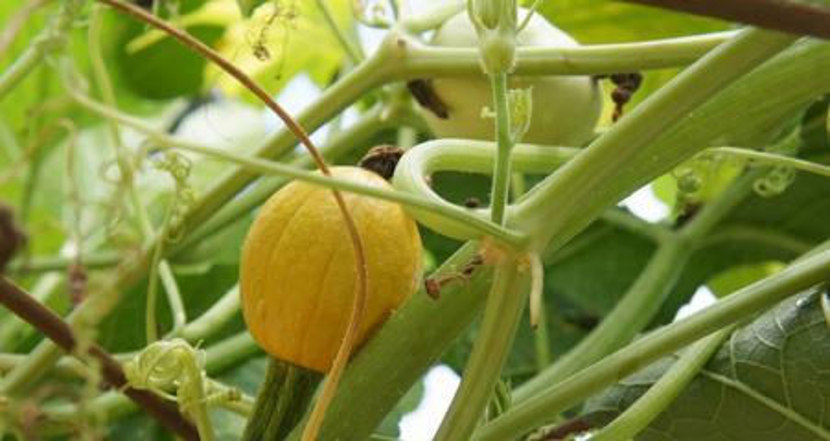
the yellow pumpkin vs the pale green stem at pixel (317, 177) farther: the yellow pumpkin
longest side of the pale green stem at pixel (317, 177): 0.173 meters
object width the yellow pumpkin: 0.069 meters
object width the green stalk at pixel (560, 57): 0.010 meters
